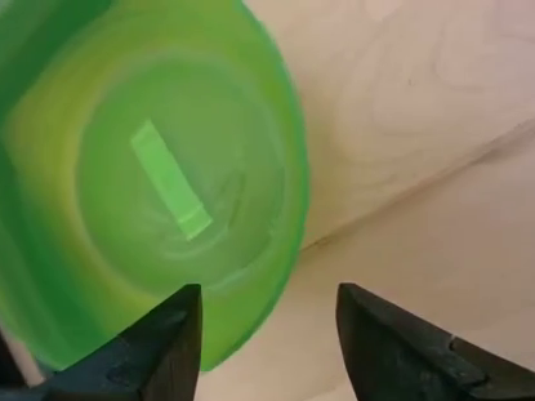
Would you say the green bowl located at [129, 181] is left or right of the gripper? left
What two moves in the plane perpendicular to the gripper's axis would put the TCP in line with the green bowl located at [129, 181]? 0.050 metres left, 0.022 metres up
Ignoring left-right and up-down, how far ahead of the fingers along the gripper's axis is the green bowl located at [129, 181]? 0.057 metres
